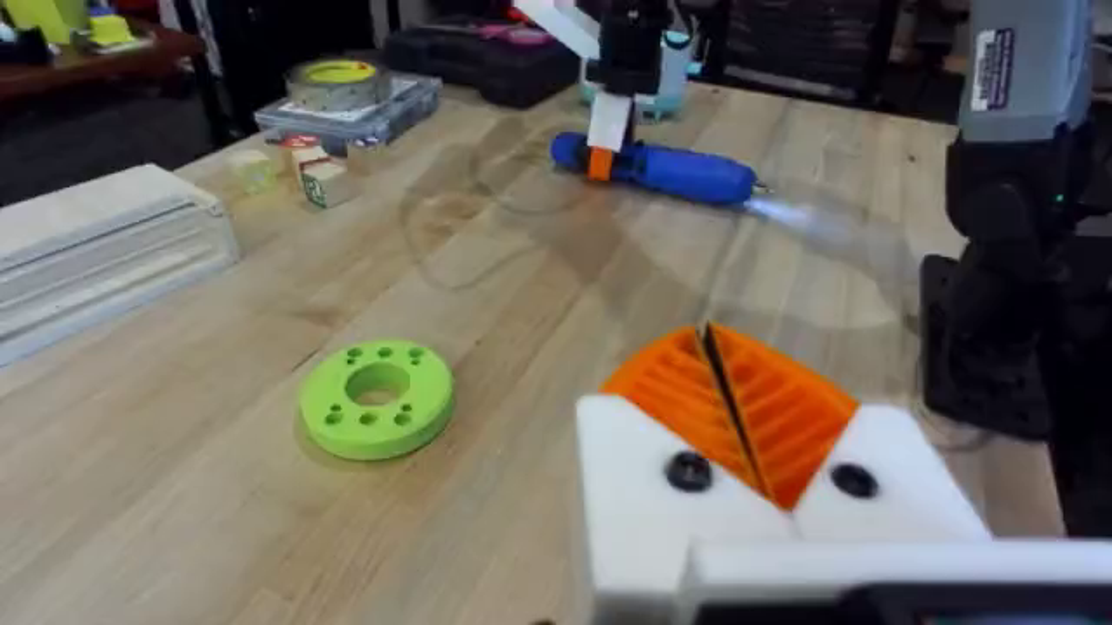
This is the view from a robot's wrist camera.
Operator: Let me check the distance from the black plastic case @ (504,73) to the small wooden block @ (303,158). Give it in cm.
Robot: About 29.7 cm.
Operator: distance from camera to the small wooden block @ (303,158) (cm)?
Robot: About 60.0 cm.
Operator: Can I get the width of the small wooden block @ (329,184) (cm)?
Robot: About 4.5 cm.
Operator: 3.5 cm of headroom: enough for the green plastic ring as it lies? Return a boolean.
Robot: True
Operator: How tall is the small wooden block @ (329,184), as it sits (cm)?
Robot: About 3.1 cm.
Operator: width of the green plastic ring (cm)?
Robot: About 8.7 cm.
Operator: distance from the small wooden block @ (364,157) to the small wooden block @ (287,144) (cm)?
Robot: About 7.4 cm.
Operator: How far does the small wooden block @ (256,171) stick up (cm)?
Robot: About 3.0 cm.
